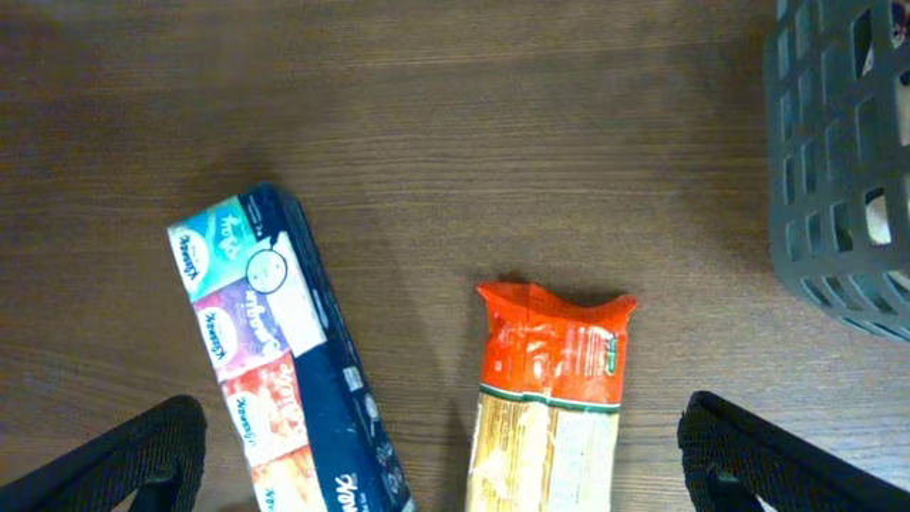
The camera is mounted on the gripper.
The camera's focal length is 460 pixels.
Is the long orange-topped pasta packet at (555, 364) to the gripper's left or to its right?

Right.

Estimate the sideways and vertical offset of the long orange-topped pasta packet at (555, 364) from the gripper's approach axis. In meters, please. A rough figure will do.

0.06 m to the right, then 0.10 m down.

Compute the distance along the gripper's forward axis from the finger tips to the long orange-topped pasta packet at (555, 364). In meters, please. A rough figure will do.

0.14 m.

